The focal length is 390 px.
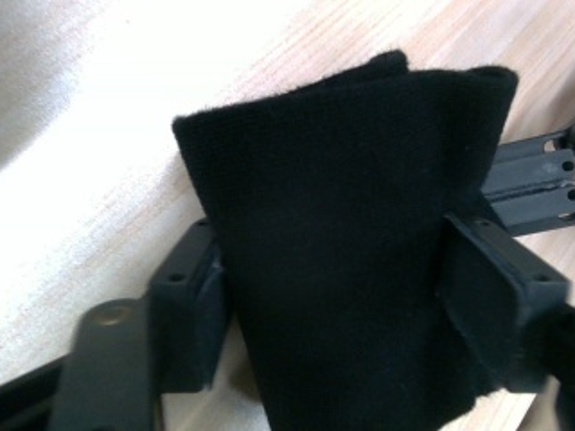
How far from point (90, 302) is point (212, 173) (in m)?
0.048

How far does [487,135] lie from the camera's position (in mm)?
81

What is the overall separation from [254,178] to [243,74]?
0.163 ft

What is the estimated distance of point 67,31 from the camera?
9.4cm

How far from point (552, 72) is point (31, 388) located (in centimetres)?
20.1

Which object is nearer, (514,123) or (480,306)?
(480,306)

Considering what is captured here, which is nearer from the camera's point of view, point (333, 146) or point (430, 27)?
point (333, 146)

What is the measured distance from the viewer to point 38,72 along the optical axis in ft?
0.300

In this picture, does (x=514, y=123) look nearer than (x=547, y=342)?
No

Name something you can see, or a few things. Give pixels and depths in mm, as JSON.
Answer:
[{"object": "cloth", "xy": [342, 180], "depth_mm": 73}]

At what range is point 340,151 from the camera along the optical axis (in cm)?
7.1

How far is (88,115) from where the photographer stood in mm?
95

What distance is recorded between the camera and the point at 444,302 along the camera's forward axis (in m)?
0.087

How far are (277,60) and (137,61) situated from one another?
0.039 meters

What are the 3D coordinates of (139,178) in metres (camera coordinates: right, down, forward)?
(-0.037, -0.009, 0.099)

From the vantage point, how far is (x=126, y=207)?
0.098m

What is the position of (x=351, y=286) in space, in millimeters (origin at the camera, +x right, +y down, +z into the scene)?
(14, 15, 82)

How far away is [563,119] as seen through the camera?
16.3 cm
